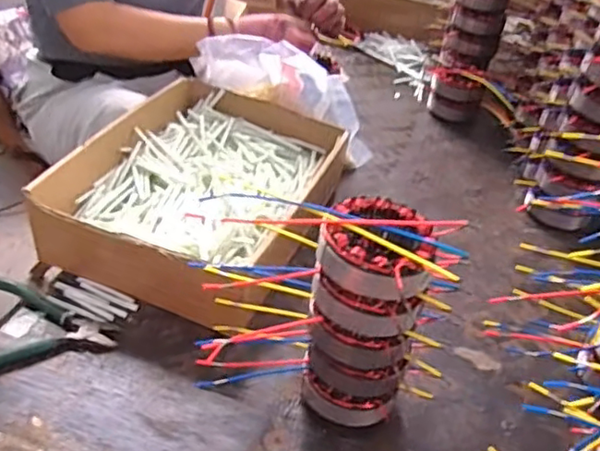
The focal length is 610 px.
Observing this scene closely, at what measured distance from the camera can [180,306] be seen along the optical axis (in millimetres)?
585

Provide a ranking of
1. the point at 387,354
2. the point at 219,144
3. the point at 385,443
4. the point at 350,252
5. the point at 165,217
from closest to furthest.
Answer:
the point at 350,252, the point at 387,354, the point at 385,443, the point at 165,217, the point at 219,144

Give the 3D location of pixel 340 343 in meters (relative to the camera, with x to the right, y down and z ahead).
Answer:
(0.031, 0.090, 0.467)

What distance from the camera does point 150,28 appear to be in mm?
898

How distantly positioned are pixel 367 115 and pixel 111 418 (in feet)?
2.122

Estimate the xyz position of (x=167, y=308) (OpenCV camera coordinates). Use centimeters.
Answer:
(-12.9, 8.0, 59.4)

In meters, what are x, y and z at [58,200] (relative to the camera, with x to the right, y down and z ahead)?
(-0.243, -0.026, 0.613)

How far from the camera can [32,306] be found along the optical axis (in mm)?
577

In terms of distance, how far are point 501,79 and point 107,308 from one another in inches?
32.00

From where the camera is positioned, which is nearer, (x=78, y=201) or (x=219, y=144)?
(x=78, y=201)

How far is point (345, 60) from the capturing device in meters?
1.136

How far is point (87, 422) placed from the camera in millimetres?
501

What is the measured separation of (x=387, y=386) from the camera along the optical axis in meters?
0.492

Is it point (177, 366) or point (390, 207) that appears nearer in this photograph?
point (390, 207)

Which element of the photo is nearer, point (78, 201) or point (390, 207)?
point (390, 207)

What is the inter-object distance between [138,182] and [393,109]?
0.493m

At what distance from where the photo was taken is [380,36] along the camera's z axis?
47.00 inches

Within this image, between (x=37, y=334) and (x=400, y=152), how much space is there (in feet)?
1.841

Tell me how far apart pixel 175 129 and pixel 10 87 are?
49.9 centimetres

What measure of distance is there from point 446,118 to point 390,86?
0.125m

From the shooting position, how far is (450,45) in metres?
1.035

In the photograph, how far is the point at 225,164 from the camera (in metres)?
0.727

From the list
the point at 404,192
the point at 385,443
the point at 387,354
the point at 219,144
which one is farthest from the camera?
the point at 404,192
